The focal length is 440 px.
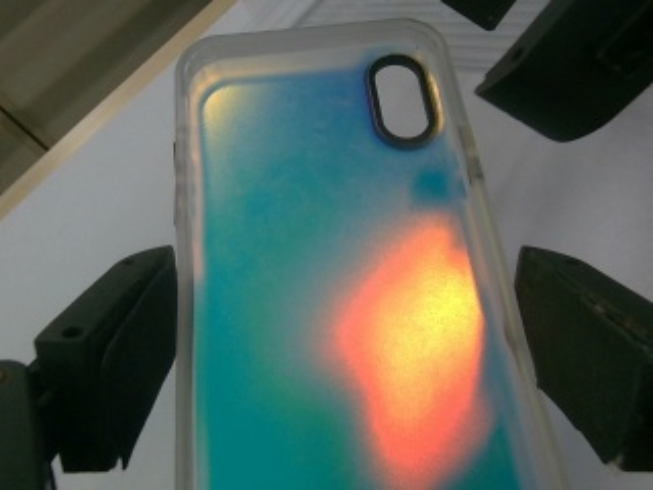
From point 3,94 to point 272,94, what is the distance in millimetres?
1415

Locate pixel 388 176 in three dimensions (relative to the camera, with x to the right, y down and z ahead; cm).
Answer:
(1.3, -1.5, 9.7)

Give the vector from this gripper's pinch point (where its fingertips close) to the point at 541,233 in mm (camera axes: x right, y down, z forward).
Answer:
(76, -11, 57)

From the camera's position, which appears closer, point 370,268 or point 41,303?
point 370,268

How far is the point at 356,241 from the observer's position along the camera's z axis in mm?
91

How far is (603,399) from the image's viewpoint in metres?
0.065

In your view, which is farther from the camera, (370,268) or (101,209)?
(101,209)

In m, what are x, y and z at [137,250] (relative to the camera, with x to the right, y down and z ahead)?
(-0.109, 0.003, 0.247)

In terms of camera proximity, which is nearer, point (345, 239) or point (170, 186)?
point (345, 239)

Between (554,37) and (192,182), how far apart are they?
7.3 cm

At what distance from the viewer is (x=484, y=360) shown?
83 millimetres

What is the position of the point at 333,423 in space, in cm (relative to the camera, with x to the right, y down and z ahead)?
(0.1, 3.2, 7.9)

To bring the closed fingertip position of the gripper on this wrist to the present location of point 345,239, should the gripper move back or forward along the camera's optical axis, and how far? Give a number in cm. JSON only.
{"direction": "back", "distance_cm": 2.2}

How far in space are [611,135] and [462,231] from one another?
0.135 meters

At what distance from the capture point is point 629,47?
2.90 inches

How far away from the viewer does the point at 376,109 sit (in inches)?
4.00

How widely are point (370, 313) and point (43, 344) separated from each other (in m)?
0.055

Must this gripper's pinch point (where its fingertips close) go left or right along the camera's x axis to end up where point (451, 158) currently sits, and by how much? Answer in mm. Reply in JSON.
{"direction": "right", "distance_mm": 23}

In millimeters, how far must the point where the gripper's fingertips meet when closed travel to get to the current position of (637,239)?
112

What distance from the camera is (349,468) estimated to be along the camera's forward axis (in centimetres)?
7.7

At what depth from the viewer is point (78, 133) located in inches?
16.58

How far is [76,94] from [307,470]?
1526 millimetres

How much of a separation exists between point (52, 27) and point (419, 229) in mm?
1487

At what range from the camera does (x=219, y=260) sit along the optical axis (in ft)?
0.288

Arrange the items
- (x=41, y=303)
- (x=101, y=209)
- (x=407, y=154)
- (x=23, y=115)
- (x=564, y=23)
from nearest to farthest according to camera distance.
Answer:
(x=564, y=23) < (x=407, y=154) < (x=41, y=303) < (x=101, y=209) < (x=23, y=115)

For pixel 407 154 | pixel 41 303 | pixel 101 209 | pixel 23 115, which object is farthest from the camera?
pixel 23 115

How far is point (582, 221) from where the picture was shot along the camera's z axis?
16.7 centimetres
